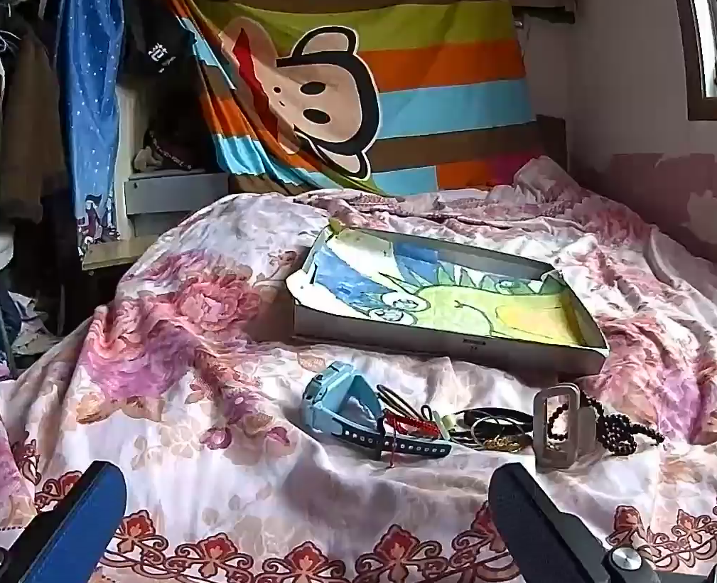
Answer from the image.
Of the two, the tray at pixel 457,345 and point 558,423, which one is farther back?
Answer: tray at pixel 457,345
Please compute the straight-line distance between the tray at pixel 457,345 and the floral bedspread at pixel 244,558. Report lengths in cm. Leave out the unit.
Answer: 29
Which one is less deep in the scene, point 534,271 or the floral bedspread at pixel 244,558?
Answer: floral bedspread at pixel 244,558
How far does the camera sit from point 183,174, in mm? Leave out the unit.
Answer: 1411
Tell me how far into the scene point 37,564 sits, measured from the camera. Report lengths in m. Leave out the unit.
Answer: 0.05
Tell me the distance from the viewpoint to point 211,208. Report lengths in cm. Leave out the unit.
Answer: 96
